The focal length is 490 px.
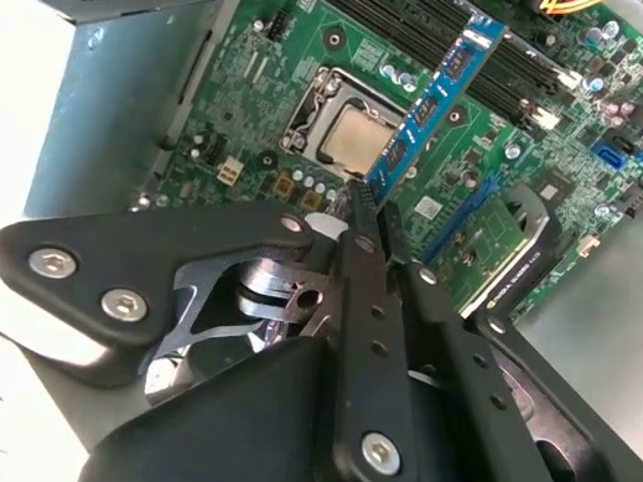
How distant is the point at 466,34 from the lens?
151 mm

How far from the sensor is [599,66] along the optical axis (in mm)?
243

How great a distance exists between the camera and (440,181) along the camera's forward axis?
281 millimetres

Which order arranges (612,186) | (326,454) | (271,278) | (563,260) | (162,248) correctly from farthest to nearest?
(563,260), (612,186), (271,278), (162,248), (326,454)

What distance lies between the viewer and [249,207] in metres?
0.114

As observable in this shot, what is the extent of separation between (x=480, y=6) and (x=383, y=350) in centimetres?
20.6

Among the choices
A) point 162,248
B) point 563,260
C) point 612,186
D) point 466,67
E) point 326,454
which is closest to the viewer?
point 326,454

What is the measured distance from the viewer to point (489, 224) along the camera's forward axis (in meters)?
0.249

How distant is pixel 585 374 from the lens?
0.260 meters

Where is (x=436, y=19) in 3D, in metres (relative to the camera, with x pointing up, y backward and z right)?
(0.107, -0.237, 0.056)

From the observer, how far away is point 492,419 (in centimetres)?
8.1

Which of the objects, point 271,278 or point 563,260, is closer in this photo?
point 271,278

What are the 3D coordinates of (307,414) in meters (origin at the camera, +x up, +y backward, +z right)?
(-0.027, -0.075, -0.002)

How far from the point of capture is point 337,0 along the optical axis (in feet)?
0.782

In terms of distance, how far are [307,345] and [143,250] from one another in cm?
3.4

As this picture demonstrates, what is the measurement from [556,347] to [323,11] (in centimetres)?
23.0

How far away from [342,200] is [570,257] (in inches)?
7.88

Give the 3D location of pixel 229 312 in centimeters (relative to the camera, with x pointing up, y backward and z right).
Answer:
(-1.7, -11.4, -2.1)

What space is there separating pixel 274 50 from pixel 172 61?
5.6cm

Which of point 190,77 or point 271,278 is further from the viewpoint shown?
point 190,77

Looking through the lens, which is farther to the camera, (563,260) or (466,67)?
(563,260)

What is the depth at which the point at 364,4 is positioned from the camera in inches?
9.33

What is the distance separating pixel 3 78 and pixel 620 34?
261mm
